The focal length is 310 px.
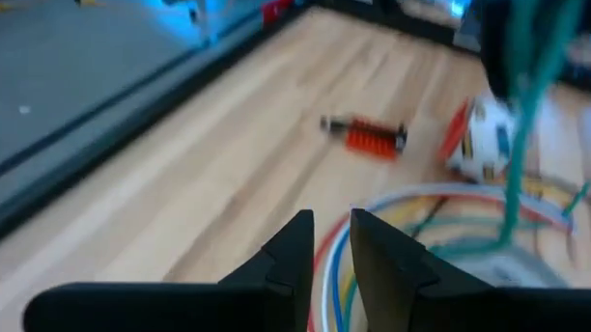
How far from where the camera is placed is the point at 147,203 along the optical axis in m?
0.31

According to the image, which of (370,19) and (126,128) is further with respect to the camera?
(370,19)

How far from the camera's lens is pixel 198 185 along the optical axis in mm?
331

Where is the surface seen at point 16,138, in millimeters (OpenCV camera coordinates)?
(-1271, -125, 1427)

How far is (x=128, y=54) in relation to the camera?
1.96 metres

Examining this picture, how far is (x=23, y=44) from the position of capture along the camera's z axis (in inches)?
76.43

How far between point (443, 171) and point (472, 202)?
0.05 metres

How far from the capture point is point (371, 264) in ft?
0.26

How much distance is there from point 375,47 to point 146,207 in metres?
0.46

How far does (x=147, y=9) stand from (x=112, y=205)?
2602 millimetres

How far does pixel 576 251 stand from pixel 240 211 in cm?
34.4

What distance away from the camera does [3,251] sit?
0.27 metres

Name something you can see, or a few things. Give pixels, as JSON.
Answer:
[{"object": "cord", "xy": [527, 121]}]

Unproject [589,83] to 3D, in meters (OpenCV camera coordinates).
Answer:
(0.483, -0.136, 0.507)

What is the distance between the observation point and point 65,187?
311 mm

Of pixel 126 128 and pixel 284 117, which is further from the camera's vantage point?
pixel 284 117

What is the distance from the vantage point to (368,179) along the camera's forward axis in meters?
0.35

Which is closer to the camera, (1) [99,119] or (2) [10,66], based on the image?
(1) [99,119]
